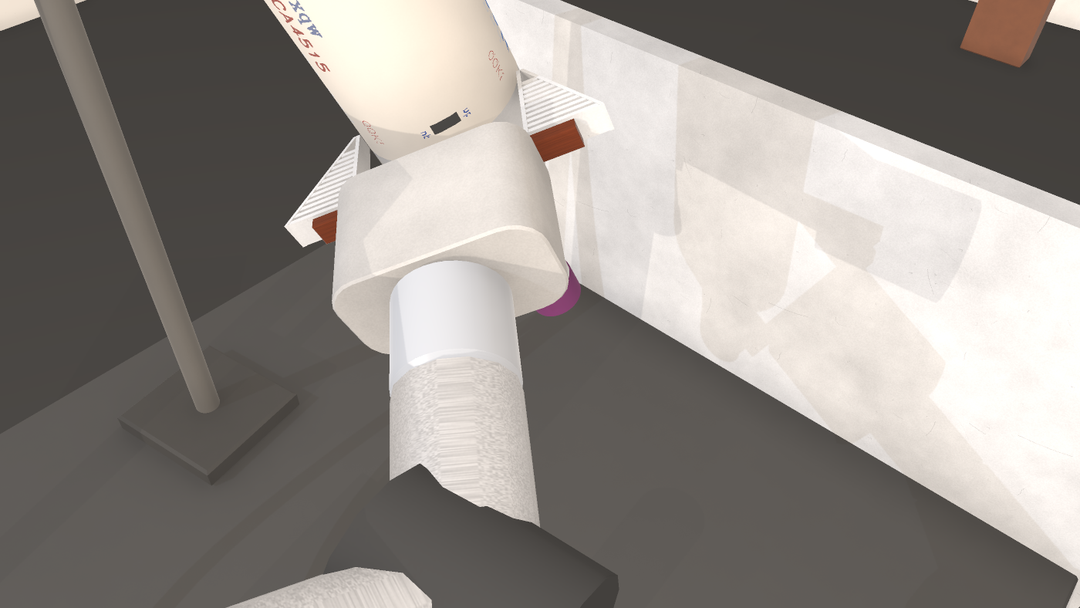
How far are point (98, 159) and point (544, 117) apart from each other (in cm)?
24.5

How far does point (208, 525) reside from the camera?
52.3 centimetres

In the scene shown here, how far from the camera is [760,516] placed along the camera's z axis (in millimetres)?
537

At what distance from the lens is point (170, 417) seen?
0.56 m

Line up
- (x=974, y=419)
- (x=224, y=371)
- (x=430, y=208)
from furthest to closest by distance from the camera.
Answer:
(x=224, y=371), (x=974, y=419), (x=430, y=208)

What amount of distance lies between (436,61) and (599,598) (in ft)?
0.68

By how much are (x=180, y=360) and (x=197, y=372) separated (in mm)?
14

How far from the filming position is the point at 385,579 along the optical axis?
208mm

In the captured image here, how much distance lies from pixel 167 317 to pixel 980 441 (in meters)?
0.49

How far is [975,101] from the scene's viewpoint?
2.25m

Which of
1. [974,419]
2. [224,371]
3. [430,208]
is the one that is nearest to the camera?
[430,208]

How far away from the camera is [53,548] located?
1.669 feet

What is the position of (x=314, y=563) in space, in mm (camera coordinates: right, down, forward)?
(-135, 155, 506)

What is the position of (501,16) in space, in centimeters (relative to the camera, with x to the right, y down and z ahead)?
(-2.7, -20.3, 59.5)

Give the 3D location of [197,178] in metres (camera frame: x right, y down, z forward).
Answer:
(-0.774, -0.283, 1.906)

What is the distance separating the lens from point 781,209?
520 millimetres

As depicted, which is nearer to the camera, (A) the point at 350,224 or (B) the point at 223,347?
(A) the point at 350,224

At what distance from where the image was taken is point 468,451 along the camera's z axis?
0.24 m

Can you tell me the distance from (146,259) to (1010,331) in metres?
0.48

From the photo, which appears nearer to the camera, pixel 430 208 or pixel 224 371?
pixel 430 208

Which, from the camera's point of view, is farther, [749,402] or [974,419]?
[749,402]

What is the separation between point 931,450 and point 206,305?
4.574ft

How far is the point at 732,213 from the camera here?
54.7 cm
